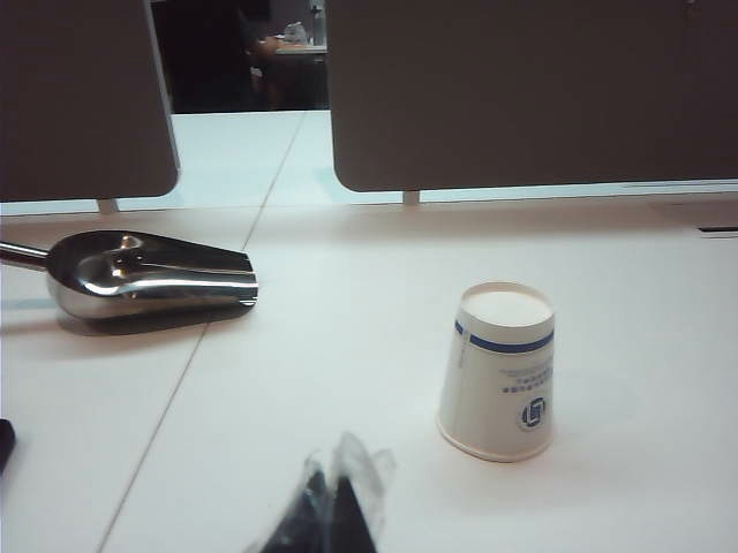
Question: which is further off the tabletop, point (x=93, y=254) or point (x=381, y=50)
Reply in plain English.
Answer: Of point (x=93, y=254) and point (x=381, y=50), point (x=381, y=50) is higher.

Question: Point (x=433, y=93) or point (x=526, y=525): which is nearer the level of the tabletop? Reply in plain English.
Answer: Of point (x=433, y=93) and point (x=526, y=525), point (x=526, y=525) is lower.

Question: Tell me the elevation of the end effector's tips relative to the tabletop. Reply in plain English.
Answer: To bring its tips level with the tabletop, the hand must descend 6.2 inches.

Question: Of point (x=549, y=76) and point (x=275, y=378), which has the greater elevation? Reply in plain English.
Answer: Of point (x=549, y=76) and point (x=275, y=378), point (x=549, y=76) is higher.

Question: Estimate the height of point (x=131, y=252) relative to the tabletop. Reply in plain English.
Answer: Relative to the tabletop, the height of point (x=131, y=252) is 1.5 inches.

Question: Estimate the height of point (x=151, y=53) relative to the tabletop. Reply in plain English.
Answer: Point (x=151, y=53) is 7.6 inches above the tabletop.

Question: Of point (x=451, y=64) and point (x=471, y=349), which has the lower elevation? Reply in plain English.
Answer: The one that's lower is point (x=471, y=349).

